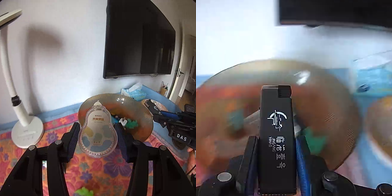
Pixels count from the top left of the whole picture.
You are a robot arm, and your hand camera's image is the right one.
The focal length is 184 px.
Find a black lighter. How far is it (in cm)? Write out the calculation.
Pixel: (277, 136)
Endpoints: (259, 140), (295, 140)
Size in the image = 295 − 259 = 36 px
True size ≈ 2.3 cm
Depth = focal length × true size ÷ size in the image = 184 × 2.3 ÷ 36 = 11.8 cm
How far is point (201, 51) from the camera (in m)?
0.451
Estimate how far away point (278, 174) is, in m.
0.102
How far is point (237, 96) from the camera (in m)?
0.370
